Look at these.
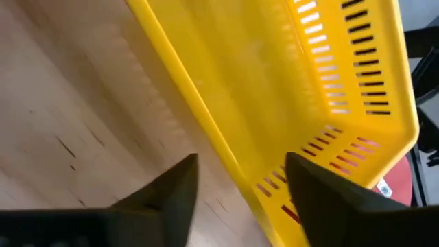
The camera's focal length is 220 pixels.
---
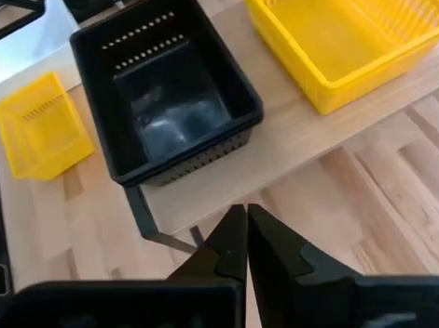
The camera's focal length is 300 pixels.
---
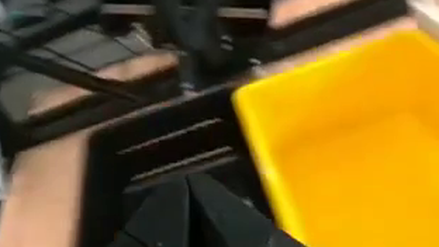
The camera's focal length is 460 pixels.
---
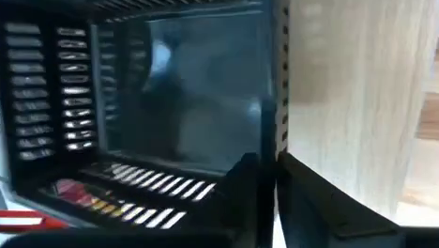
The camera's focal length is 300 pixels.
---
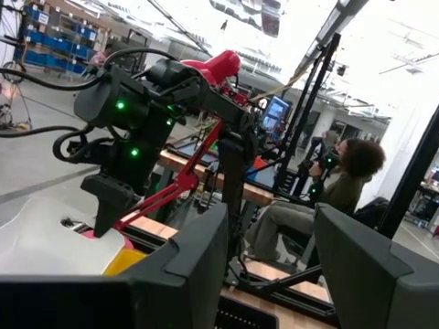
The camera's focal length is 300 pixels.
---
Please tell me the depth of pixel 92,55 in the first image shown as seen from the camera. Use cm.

10.7cm.

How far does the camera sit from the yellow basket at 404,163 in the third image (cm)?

29.2cm.

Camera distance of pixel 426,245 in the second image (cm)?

34.1cm.

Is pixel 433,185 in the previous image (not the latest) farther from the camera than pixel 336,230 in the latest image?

Yes.

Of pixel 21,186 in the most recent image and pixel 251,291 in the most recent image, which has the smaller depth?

Pixel 251,291 in the most recent image.

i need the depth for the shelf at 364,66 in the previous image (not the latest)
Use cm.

25.7cm.

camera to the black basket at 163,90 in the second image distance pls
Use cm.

28.7cm.

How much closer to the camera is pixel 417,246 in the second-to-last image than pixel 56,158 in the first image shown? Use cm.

7.4cm.

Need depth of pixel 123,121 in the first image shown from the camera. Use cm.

11.8cm.

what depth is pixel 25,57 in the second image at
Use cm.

57.3cm.

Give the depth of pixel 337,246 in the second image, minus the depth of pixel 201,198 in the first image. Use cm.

21.5cm.

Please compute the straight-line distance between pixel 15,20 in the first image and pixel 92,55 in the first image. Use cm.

3.0cm.

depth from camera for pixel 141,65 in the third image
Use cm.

82.2cm.

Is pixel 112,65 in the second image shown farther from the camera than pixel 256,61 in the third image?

No.

